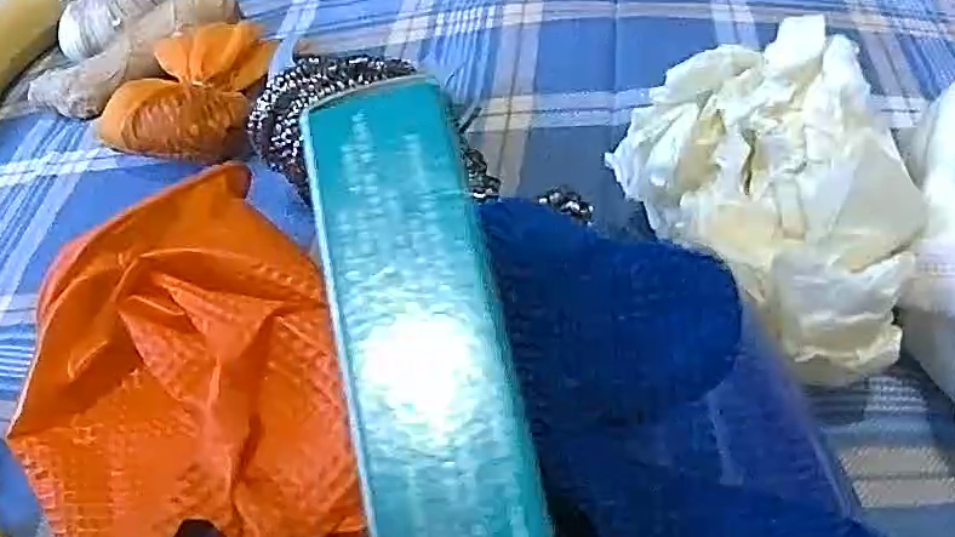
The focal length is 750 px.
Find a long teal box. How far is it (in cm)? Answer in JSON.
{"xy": [446, 462], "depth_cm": 8.0}
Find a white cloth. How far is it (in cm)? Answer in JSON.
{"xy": [762, 160], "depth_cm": 11.5}
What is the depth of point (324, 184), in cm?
9.3
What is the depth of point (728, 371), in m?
0.094
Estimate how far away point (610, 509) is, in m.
0.097
